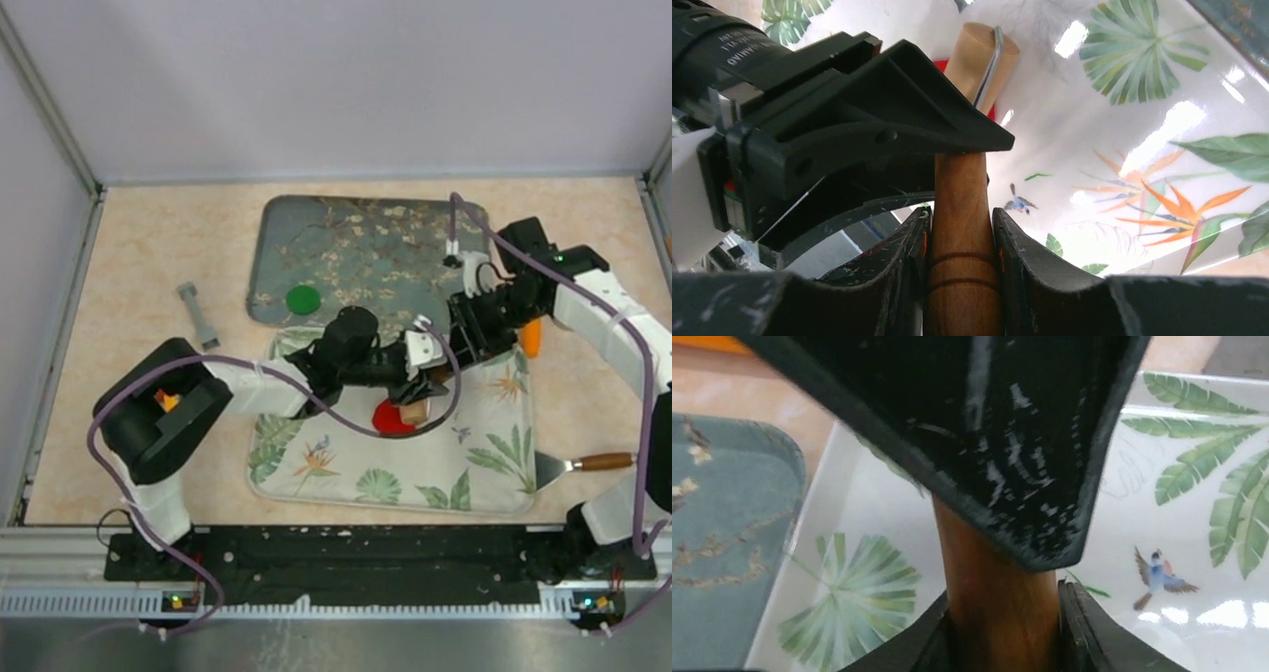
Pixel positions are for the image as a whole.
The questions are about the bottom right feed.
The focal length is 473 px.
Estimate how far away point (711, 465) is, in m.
0.266
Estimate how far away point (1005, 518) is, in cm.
7.9
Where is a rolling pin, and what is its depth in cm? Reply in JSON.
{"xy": [987, 566], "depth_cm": 10.0}
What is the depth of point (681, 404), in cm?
29.1
